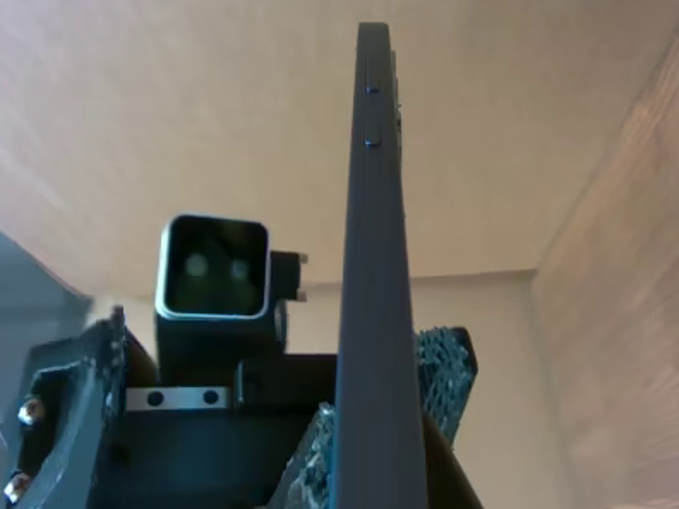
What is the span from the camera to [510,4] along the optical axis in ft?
1.467

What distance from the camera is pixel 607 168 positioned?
2.073ft

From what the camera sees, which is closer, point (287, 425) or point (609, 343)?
point (287, 425)

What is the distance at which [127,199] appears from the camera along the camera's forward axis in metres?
0.682

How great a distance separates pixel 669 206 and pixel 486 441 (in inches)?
21.14

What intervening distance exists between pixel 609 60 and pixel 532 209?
275 mm

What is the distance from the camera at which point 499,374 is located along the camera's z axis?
949mm

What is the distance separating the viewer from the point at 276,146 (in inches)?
23.81

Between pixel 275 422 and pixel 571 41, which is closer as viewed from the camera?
pixel 275 422

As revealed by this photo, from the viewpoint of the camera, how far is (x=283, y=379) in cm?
21.9

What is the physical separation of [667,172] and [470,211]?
277 millimetres

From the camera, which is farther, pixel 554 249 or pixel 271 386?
pixel 554 249

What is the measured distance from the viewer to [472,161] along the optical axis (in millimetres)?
644

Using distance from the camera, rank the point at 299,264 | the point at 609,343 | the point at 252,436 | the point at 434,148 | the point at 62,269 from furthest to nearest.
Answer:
the point at 62,269
the point at 609,343
the point at 434,148
the point at 299,264
the point at 252,436

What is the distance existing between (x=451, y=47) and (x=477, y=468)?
2.230 ft

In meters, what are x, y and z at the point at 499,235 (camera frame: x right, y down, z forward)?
(0.241, -0.028, 0.812)

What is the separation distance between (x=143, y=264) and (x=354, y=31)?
0.505 m

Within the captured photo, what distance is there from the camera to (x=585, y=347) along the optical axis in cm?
75.3

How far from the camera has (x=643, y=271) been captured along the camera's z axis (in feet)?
1.876

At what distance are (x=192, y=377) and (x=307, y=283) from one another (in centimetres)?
69.8

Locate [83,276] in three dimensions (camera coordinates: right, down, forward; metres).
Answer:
(-0.369, 0.031, 0.849)

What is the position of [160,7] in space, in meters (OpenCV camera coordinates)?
(-0.139, -0.193, 0.442)

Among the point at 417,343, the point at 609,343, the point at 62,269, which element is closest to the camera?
the point at 417,343
